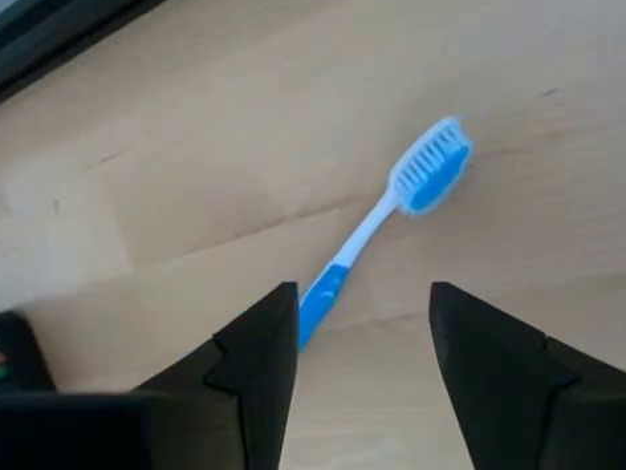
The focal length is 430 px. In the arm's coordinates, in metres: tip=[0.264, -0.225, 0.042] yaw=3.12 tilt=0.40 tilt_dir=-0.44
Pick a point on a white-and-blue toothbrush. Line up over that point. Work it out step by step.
White-and-blue toothbrush: pixel (430, 166)
Where the gripper would land: (409, 252)
Offset right in the image ≈ 0.008 m
Offset up in the image ≈ 0.032 m
Image right, in the arm's axes = (cos(yaw), sin(yaw)) = (cos(3.12), sin(3.12)) = (-1.000, 0.022)
Image up, in the arm's axes = (-sin(yaw), cos(yaw)) = (-0.022, -1.000)
Move = offset right × image right + offset up × image up = 0.008 × (-1.000, 0.022) + 0.032 × (-0.022, -1.000) = (-0.009, -0.032) m
Goal = tip + move = (0.264, -0.225) + (-0.009, -0.032) = (0.255, -0.257) m
Distance to move = √((-0.009)² + (-0.032)²) = 0.033 m
Lined up before the move (within 0.02 m)? 0.033 ≥ 0.02, so no
